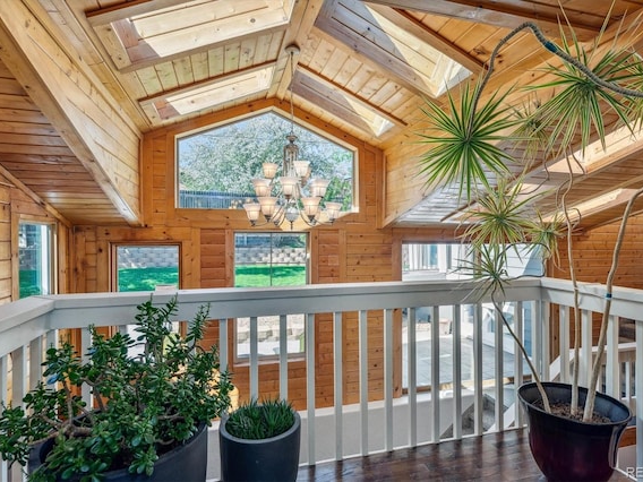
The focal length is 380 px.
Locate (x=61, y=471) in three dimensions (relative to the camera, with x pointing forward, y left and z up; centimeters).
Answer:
(94, 62, -55)

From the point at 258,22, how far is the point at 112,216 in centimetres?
255

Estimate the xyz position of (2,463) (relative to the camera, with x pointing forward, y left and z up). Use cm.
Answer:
(127, 102, -71)

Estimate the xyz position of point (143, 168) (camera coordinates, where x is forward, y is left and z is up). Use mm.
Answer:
(4556, 2069, 850)

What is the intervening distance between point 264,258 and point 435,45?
3246mm

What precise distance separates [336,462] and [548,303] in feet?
4.32

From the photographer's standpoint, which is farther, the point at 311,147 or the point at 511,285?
the point at 311,147

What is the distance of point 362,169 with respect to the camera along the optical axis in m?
5.15

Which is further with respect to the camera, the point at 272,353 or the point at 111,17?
the point at 272,353

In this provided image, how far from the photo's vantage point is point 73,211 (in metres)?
3.98

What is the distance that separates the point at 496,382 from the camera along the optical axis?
6.34 feet

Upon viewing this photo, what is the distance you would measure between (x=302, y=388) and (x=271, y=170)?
3.10 meters

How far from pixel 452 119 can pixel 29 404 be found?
158cm

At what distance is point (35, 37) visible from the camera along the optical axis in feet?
6.95

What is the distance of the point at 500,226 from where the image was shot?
1539 millimetres

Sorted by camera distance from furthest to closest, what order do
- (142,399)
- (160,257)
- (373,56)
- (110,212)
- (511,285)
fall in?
(160,257), (110,212), (373,56), (511,285), (142,399)

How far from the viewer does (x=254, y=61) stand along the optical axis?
140 inches

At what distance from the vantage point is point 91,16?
2.15m

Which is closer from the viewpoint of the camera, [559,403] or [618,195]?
[559,403]

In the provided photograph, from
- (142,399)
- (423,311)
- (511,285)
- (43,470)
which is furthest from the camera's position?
(423,311)

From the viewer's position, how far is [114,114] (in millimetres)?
3537

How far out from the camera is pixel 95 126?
3.00m

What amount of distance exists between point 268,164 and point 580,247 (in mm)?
5216
